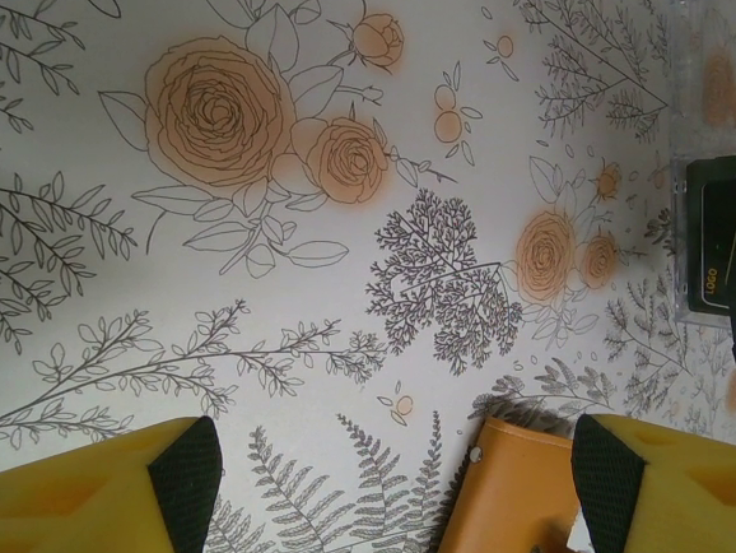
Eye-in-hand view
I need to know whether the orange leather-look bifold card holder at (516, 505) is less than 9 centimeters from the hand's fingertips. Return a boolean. False
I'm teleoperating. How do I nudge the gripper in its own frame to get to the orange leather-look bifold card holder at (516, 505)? Right: 5.2 centimeters; down: 11.2 centimeters; forward: 7.1 centimeters
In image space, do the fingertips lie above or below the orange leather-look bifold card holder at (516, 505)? Above
